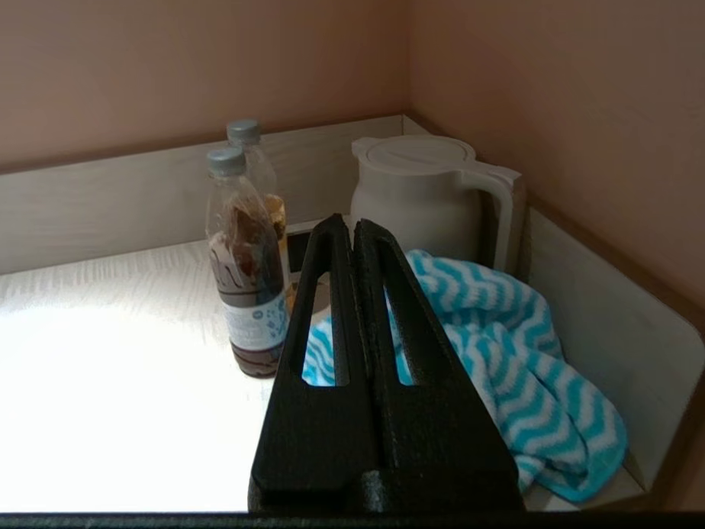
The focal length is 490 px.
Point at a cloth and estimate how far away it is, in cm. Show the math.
Location: (556, 419)
Edges: (477, 264), (592, 495)
Size in the image = √((592 − 477)² + (495 − 264)²) = 258 px
Physical size ≈ 19.1 cm
Distance from the camera = focal length × physical size / size in the image = 490 × 19.1 / 258 = 36.3 cm
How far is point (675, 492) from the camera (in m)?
0.37
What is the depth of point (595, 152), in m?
0.38
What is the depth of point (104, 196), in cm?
70.8
